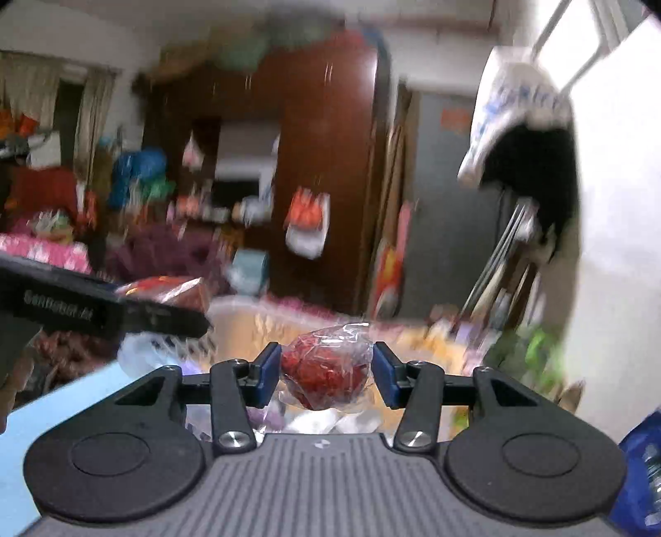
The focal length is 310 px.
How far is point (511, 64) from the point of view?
2.692 feet

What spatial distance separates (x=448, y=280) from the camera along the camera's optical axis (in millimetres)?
2469

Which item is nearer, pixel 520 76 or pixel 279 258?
pixel 520 76

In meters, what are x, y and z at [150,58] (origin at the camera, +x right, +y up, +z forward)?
(-2.328, 2.868, 2.783)

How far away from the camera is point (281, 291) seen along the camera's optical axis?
2646mm

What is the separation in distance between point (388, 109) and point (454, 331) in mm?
2088

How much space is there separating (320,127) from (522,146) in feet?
5.688

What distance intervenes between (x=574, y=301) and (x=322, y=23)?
2855 millimetres

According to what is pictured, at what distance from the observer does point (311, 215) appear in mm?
2357

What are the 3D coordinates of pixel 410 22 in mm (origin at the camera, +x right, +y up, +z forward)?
(785, 2433, 2126)

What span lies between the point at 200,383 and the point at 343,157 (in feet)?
7.787

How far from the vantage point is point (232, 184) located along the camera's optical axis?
9.595ft

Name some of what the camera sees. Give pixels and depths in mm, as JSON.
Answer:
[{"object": "white hanging bag", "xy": [521, 110], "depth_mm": 838}]

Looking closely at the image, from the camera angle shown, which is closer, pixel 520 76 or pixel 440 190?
pixel 520 76

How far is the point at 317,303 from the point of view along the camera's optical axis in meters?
2.549

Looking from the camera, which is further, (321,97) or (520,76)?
(321,97)

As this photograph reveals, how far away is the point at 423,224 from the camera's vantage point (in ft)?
8.094

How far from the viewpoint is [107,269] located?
3.122 feet
